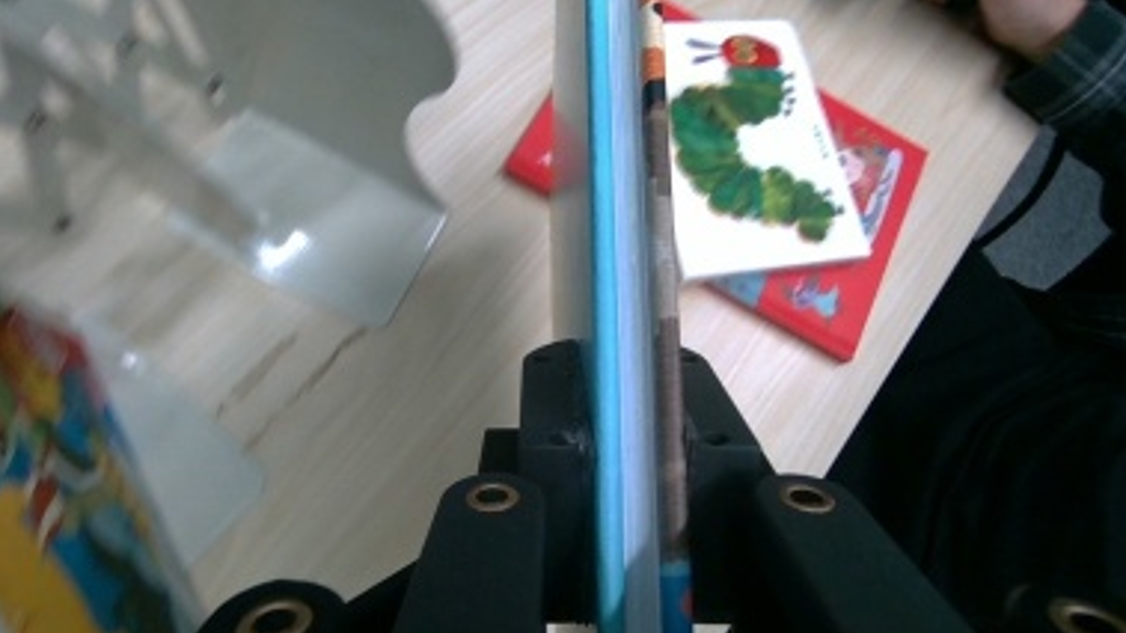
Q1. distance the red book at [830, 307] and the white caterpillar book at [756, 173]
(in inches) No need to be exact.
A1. roughly 4 in

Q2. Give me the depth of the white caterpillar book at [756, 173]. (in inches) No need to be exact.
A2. roughly 16 in

